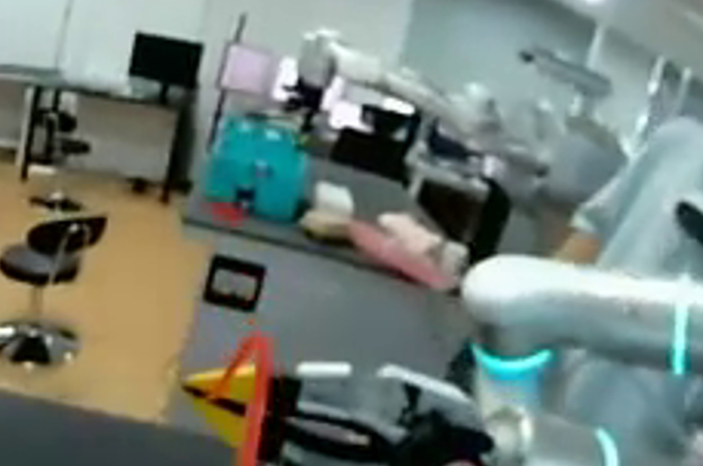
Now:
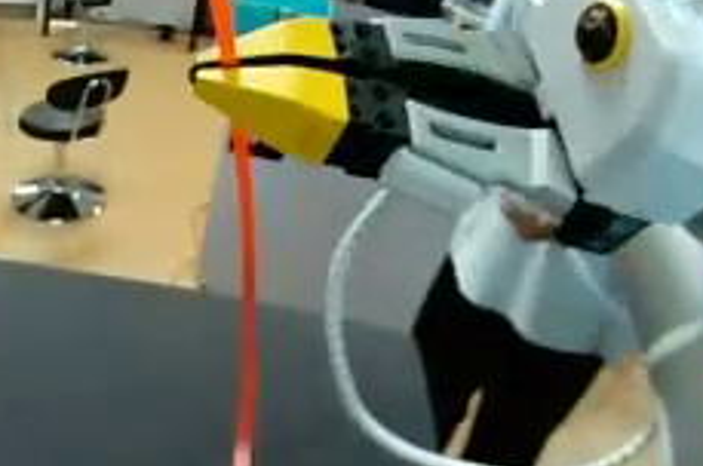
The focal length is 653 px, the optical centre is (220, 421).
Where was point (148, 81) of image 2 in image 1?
[123, 231]
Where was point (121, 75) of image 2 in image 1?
[99, 222]
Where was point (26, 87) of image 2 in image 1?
[5, 229]
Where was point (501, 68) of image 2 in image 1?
moved
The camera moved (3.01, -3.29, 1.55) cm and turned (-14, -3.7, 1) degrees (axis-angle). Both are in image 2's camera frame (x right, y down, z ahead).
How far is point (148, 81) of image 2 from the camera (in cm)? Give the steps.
Same point in image 1: (123, 231)
Lens distortion: too large to triangulate
Depth by eye ≈ 344.4 cm
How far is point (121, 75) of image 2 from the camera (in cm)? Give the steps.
Same point in image 1: (99, 222)
Lens distortion: too large to triangulate
Depth by eye ≈ 188.7 cm
